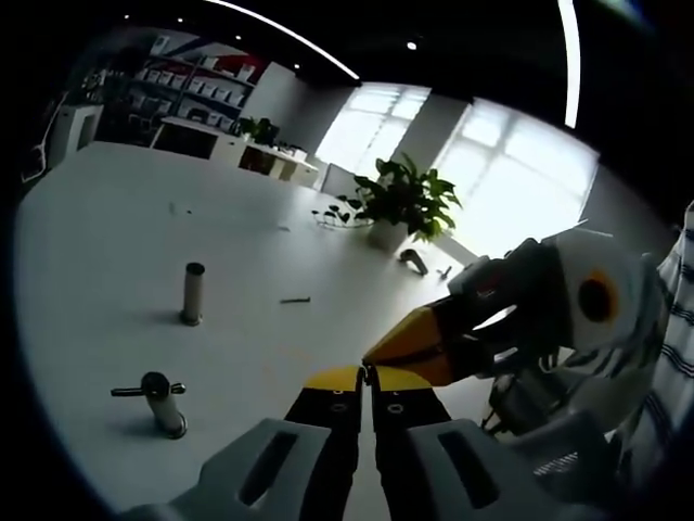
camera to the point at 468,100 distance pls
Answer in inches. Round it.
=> The camera is 84 in from the point at 468,100.
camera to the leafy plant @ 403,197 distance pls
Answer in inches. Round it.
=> The camera is 31 in from the leafy plant @ 403,197.
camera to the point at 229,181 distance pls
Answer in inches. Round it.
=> The camera is 25 in from the point at 229,181.
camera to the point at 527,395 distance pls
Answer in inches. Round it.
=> The camera is 39 in from the point at 527,395.
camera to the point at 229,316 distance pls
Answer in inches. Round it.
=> The camera is 9 in from the point at 229,316.
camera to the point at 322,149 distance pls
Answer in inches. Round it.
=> The camera is 151 in from the point at 322,149.
